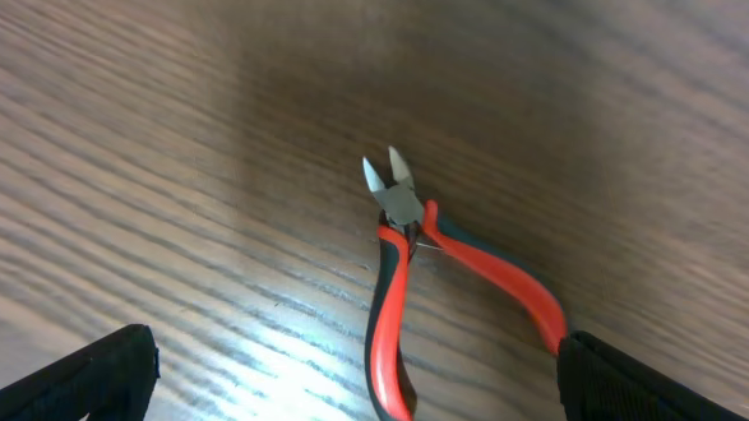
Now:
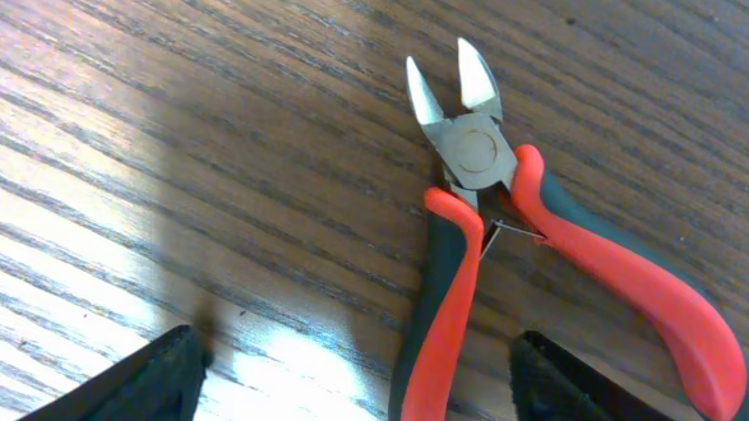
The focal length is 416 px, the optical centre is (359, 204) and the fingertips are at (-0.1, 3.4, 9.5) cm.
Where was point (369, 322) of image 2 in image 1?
[351, 307]
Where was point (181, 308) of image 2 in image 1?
[240, 303]
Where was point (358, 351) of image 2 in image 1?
[345, 326]
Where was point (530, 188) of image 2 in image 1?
[431, 222]
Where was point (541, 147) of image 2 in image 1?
[440, 201]
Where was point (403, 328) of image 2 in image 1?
[371, 310]
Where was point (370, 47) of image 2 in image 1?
[344, 151]
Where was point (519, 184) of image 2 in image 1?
[426, 221]
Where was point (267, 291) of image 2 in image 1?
[290, 291]
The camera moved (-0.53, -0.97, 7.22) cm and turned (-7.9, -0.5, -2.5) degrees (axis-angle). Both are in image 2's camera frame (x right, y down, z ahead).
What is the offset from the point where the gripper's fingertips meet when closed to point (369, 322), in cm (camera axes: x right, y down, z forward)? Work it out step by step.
In image 1: (351, 307)
Lens distortion: small
Corrected for the turn = (351, 307) rotated by (7.9, 0.5, 2.5) degrees = (352, 247)
Disparity in y = 247 − 322 = -75 px
Pixels from centre = 247 − 204 = 43 px
Depth = (focal length × move down − pixels from centre × move ahead) ÷ disparity = (416 × (-0.97) − 43 × 7.22) ÷ (-75) = (-403.52 − 310.46) ÷ (-75) = -713.98 ÷ (-75) = 9.5 cm
Right of the camera = (x − centre x) × depth ÷ focal length = (369 − 359) × 9.5 ÷ 416 = 0.2 cm
Down from the camera = (y − centre y) × depth ÷ focal length = (322 − 204) × 9.5 ÷ 416 = 2.7 cm
From the fingertips = (right, down, depth) − fingertips = (0.2, 2.7, 9.5) − (-0.1, 3.4, 9.5) = (0.3, -0.7, 0.0) cm
If I closed now, would that point be between the fingertips? yes
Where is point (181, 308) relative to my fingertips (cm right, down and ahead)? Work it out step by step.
In image 1: (240, 303)
Lens distortion: small
Corrected for the turn = (240, 303) rotated by (7.9, 0.5, 2.5) degrees = (244, 239)
Disparity in y = 239 − 308 = -69 px
Pixels from centre = 239 − 204 = 35 px
Depth = (focal length × move down − pixels from centre × move ahead) ÷ disparity = (416 × (-0.97) − 35 × 7.22) ÷ (-69) = (-403.52 − 252.7) ÷ (-69) = -656.22 ÷ (-69) = 9.5 cm
Right of the camera = (x − centre x) × depth ÷ focal length = (181 − 359) × 9.5 ÷ 416 = -4.1 cm
Down from the camera = (y − centre y) × depth ÷ focal length = (308 − 204) × 9.5 ÷ 416 = 2.4 cm
From the fingertips = (right, down, depth) − fingertips = (-4.1, 2.4, 9.5) − (-0.1, 3.4, 9.5) = (-4.0, -1.0, 0.0) cm
If I closed now, would that point be between the fingertips? maybe
